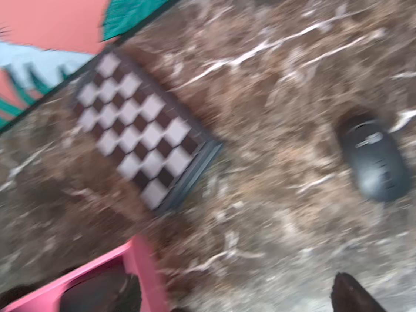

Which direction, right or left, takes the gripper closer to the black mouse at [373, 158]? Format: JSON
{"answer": "right"}

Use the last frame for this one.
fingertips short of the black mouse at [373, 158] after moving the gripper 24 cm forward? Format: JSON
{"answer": false}

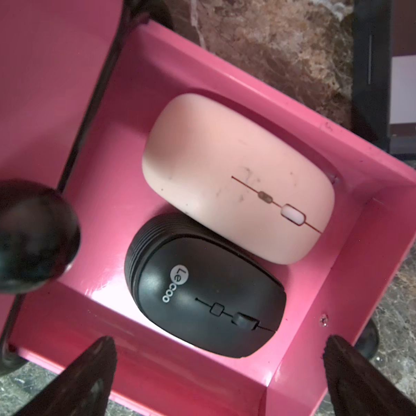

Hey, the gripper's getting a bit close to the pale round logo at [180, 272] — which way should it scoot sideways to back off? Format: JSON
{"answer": "right"}

